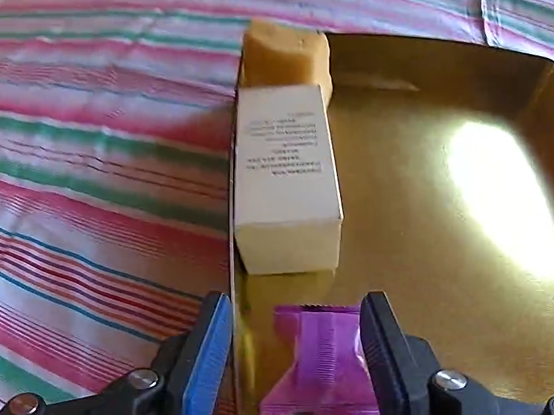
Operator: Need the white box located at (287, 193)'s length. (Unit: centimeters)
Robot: About 10.6cm
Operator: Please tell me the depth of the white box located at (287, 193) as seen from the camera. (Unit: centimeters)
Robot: About 19.2cm
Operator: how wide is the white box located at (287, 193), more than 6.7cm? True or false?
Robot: False
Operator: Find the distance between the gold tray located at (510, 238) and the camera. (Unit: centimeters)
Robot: About 24.8cm
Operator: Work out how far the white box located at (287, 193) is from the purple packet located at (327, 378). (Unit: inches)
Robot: About 3.4in
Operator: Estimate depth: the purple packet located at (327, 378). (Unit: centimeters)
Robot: About 15.5cm
